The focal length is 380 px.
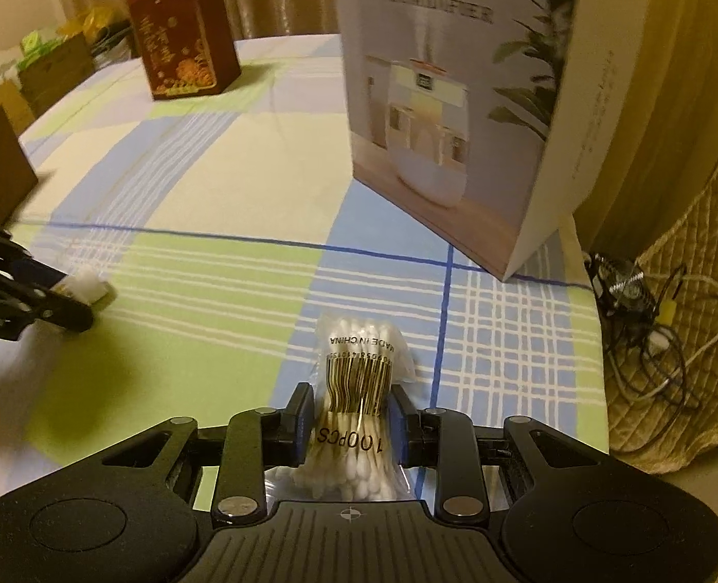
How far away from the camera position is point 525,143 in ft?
0.467

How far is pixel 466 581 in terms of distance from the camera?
39 mm

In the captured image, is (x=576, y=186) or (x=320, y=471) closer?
(x=320, y=471)

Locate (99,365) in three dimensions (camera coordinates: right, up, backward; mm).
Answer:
(-154, -43, -185)

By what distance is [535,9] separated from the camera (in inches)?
3.83

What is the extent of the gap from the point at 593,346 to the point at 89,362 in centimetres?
29.4

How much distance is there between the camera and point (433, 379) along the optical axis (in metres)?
0.177

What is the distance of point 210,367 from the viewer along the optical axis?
0.606ft

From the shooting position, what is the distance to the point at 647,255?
60.0 centimetres

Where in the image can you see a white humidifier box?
(459, 102)

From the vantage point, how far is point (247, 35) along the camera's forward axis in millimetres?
1235

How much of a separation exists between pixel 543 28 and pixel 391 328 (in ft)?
0.434

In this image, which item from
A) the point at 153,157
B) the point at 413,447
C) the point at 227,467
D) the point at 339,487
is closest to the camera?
the point at 227,467

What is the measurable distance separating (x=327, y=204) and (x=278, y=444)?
0.637 feet

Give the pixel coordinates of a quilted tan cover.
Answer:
(685, 308)

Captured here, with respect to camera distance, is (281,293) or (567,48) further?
(281,293)

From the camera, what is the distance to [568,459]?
0.069 meters

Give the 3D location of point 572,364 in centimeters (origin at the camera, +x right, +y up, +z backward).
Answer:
(11.3, -3.8, -17.6)

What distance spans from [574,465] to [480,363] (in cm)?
11.5
